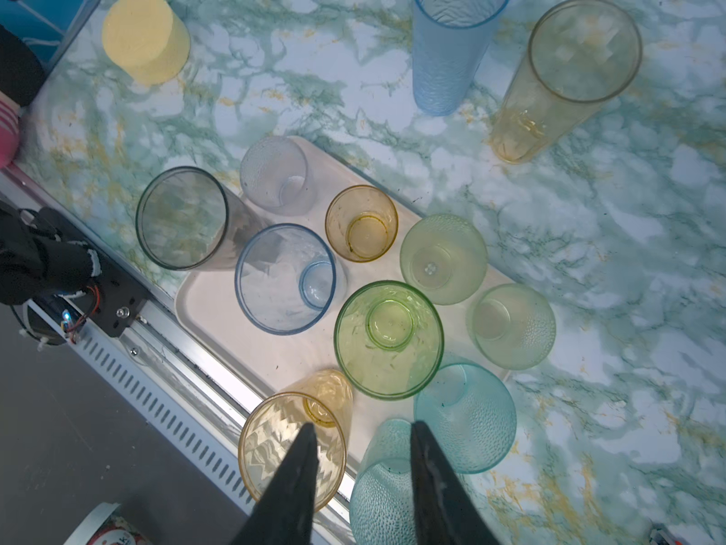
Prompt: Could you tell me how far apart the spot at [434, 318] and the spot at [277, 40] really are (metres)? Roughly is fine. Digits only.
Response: 0.42

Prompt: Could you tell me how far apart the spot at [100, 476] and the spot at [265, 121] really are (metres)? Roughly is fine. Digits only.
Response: 0.48

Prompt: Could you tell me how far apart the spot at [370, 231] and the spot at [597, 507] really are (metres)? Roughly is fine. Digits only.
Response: 0.37

